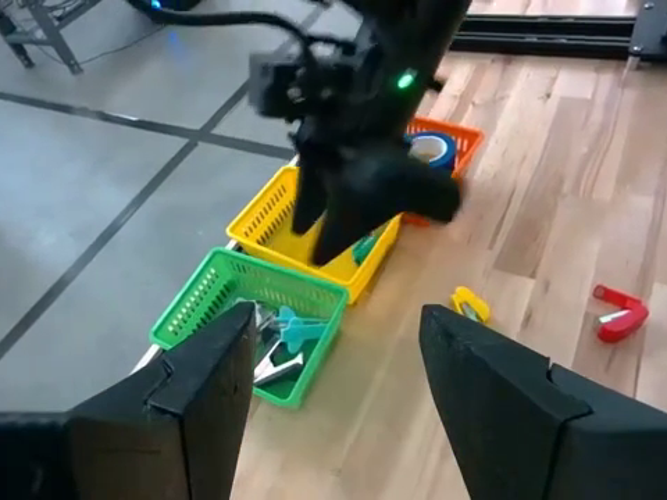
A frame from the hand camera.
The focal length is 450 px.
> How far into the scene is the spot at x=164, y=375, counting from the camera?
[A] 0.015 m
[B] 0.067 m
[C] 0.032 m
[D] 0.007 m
[B] 0.067 m
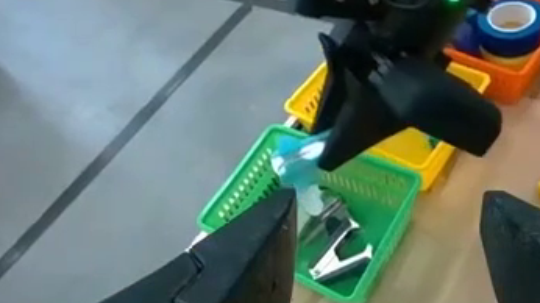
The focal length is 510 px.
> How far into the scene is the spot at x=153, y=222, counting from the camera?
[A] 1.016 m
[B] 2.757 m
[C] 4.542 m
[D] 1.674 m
[D] 1.674 m
